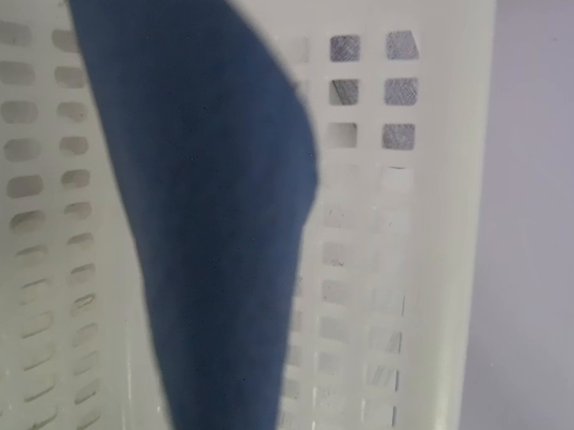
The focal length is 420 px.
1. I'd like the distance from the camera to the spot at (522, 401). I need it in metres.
I'd say 0.53 m.
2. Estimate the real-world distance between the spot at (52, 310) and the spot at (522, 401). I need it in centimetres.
It comes to 55 cm.
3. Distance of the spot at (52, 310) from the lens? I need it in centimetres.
Approximately 12 cm.
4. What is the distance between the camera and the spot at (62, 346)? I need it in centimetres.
Close to 12 cm.
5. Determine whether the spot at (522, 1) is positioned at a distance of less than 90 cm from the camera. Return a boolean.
True
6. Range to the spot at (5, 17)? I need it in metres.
I'd say 0.10 m.
